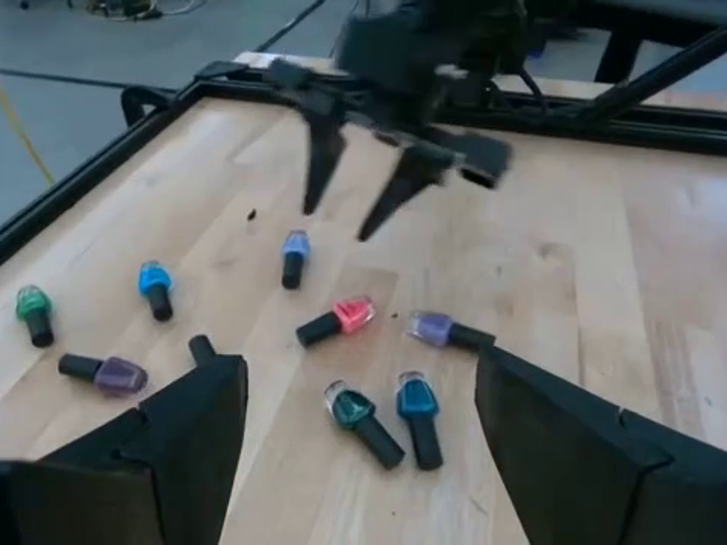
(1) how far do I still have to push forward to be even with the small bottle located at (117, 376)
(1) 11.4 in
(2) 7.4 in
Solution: 2
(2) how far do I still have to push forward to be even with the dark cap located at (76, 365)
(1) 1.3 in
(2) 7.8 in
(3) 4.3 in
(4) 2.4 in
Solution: 2
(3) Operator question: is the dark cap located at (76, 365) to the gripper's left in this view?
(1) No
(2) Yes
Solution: 2
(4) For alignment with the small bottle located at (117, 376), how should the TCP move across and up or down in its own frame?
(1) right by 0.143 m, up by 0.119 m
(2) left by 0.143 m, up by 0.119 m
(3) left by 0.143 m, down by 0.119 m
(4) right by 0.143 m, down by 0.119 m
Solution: 3
